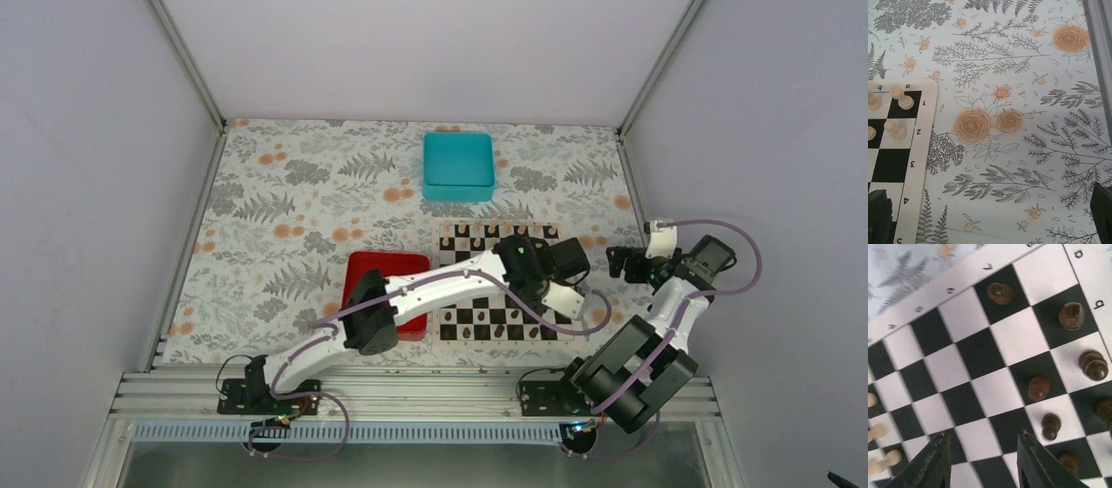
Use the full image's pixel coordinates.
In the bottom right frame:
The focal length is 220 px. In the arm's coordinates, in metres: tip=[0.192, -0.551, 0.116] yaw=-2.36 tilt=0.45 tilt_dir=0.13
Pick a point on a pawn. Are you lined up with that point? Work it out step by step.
Pawn: at (1051, 426)
Spot straight below the gripper: (1025, 388)
Gap right in the image ≈ 0.023 m
Gap up in the image ≈ -0.023 m
Image right, in the arm's axes = (cos(yaw), sin(yaw)) = (cos(-2.36), sin(-2.36)) = (-0.710, -0.704)
Image up, in the arm's axes = (-sin(yaw), cos(yaw)) = (0.704, -0.710)
Move = gap right × image right + gap up × image up = 0.023 × (-0.710, -0.704) + (-0.023) × (0.704, -0.710) = (-0.033, 0.000) m
Target = tip + move = (0.192, -0.551) + (-0.033, 0.000) = (0.159, -0.551) m
Distance to move = √((-0.033)² + 0.000²) = 0.033 m
Lined up (within 0.02 m)? 0.033 ≥ 0.02, so no
